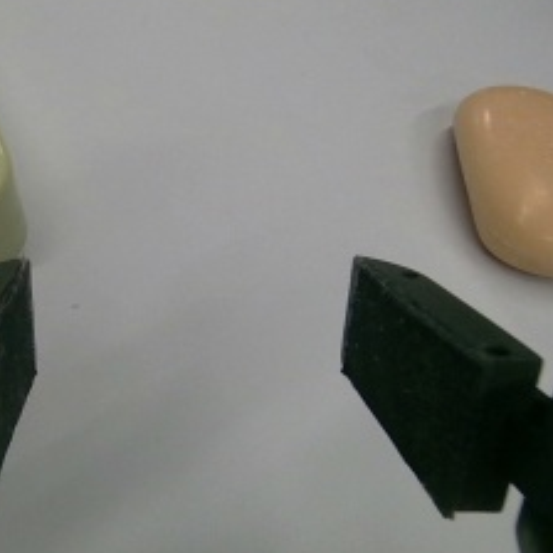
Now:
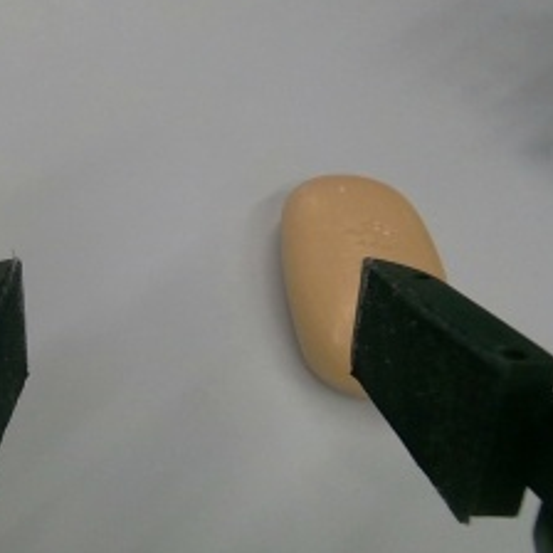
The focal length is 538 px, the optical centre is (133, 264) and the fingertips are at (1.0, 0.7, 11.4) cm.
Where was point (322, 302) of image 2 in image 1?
[499, 193]
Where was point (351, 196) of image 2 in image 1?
[524, 109]
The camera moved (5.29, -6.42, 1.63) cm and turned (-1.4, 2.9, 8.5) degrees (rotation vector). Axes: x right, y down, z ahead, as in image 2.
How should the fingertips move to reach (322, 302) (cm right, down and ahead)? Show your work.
Match in image 1: (499, 193)
Lens distortion: small
With the camera's turn undone = (499, 193) rotated by (1.4, -2.9, -8.5) degrees = (447, 132)
Disparity in y = 132 − 302 = -170 px
Pixels from centre = 132 − 264 = -132 px
Depth = (focal length × move down − pixels from centre × move ahead) / disparity = (538 × (-6.42) − (-132) × 1.63) / (-170) = (-3453.96 − (-215.16)) / (-170) = -3238.8 / (-170) = 19.1 cm
Right of the camera = (x − centre x) × depth / focal length = (322 − 133) × 19.1 / 538 = 6.7 cm
Down from the camera = (y − centre y) × depth / focal length = (302 − 264) × 19.1 / 538 = 1.3 cm
Offset = (right, down, depth) − fingertips = (6.7, 1.3, 19.1) − (1.0, 0.7, 11.4) = (5.7, 0.6, 7.7) cm
Between the fingers? no
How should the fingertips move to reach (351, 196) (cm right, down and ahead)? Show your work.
Match in image 1: (524, 109)
Lens distortion: small
With the camera's turn undone = (524, 109) rotated by (1.4, -2.9, -8.5) degrees = (460, 47)
Disparity in y = 47 − 196 = -149 px
Pixels from centre = 47 − 264 = -217 px
Depth = (focal length × move down − pixels from centre × move ahead) / disparity = (538 × (-6.42) − (-217) × 1.63) / (-149) = (-3453.96 − (-353.71)) / (-149) = -3100.25 / (-149) = 20.8 cm
Right of the camera = (x − centre x) × depth / focal length = (351 − 133) × 20.8 / 538 = 8.4 cm
Down from the camera = (y − centre y) × depth / focal length = (196 − 264) × 20.8 / 538 = -2.6 cm
Offset = (right, down, depth) − fingertips = (8.4, -2.6, 20.8) − (1.0, 0.7, 11.4) = (7.4, -3.3, 9.4) cm
Between the fingers? no
